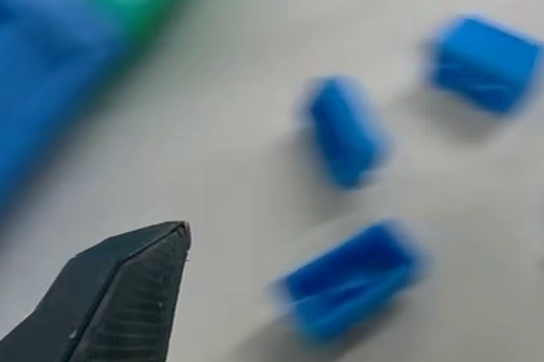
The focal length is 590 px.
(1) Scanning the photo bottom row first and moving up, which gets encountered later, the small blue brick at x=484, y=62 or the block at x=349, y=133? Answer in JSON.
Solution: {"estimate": "the small blue brick"}
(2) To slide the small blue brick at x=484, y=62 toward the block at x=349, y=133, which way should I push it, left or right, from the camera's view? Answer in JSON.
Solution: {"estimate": "left"}
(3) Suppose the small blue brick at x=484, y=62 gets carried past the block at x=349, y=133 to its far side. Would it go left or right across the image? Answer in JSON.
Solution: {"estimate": "left"}
